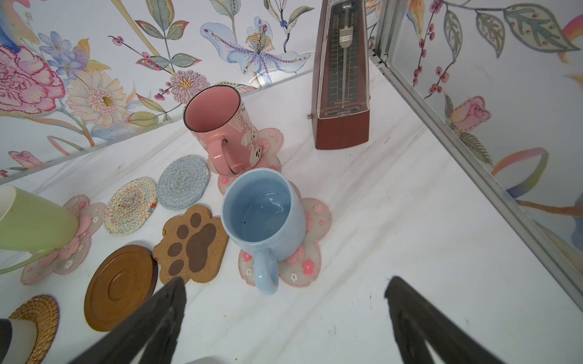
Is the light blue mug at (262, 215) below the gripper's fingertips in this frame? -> no
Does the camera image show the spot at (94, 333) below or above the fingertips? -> below
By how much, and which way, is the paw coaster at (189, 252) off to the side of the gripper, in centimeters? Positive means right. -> -14.3
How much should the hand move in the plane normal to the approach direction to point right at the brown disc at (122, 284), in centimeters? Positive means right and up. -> -24.2, -19.5
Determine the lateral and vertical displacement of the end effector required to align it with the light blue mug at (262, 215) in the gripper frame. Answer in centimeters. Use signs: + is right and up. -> -3.1, -11.3
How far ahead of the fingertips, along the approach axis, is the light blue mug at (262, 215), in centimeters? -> 19.6
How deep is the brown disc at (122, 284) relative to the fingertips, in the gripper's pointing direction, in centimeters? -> 14.5
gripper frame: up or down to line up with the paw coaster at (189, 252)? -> down
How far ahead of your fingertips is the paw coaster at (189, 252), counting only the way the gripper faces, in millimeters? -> 169
